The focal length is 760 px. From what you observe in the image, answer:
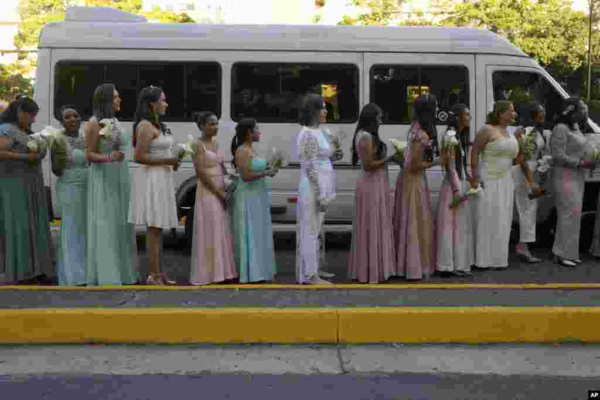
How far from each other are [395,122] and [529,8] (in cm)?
2604

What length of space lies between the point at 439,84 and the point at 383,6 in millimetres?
24977

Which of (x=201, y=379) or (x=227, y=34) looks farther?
(x=227, y=34)

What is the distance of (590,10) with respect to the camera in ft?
106

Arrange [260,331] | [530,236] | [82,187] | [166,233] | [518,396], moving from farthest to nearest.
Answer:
[166,233] → [530,236] → [82,187] → [260,331] → [518,396]

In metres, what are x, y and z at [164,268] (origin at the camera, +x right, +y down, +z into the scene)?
(-1.59, 0.81, 8.97)

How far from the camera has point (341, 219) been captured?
10.1 m

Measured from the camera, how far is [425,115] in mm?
7762

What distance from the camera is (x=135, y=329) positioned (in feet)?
19.4

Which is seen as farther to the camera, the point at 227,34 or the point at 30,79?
the point at 30,79

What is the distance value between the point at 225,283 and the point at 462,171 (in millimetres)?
2855

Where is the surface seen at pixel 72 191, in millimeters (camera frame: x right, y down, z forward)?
(-2231, -80, 7461)

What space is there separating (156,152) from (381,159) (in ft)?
7.39

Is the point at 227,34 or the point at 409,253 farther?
the point at 227,34

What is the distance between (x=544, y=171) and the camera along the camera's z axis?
28.4 ft

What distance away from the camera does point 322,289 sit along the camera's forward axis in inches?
275

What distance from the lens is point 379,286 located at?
704 centimetres

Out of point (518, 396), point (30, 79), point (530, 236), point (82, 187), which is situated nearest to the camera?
point (518, 396)

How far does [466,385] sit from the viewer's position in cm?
498

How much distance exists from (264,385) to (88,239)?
3155 millimetres

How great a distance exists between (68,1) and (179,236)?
3255 cm

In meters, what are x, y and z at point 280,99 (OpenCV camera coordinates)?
(-0.24, -1.27, 9.68)

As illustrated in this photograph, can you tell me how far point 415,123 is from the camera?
25.9ft
